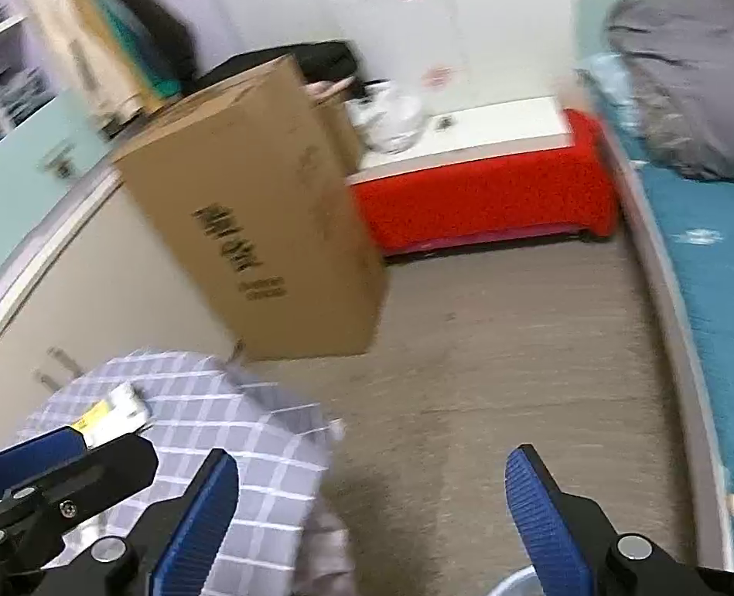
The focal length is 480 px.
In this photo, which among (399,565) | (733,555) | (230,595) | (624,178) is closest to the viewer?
(230,595)

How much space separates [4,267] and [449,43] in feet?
4.74

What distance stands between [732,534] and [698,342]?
1.047 ft

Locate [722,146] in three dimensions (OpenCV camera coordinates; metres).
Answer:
(0.738, -0.333, 0.757)

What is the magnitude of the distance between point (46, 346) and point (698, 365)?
1.27 m

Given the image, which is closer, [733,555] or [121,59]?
[733,555]

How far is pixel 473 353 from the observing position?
1296 millimetres

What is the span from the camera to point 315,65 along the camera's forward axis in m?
1.31

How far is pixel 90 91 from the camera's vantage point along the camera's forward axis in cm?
107.5

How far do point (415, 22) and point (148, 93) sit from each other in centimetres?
85.7

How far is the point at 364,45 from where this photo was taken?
1453mm

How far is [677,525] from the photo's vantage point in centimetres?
76.3

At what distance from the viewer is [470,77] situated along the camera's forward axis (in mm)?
1468

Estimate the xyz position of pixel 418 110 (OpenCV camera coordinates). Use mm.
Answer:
(169, -624, 1492)

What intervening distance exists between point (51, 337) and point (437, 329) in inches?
41.35

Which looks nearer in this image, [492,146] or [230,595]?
[230,595]

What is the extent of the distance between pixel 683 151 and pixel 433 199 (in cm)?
75.9

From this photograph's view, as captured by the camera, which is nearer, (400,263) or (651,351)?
(651,351)

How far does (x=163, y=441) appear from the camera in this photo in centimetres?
46.4

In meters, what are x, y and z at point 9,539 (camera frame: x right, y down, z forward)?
(-0.075, 0.049, 0.069)

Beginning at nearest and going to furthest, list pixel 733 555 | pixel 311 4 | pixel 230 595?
pixel 230 595 < pixel 733 555 < pixel 311 4

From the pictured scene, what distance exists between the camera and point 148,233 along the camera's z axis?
1235 mm

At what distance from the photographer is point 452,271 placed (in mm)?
1561
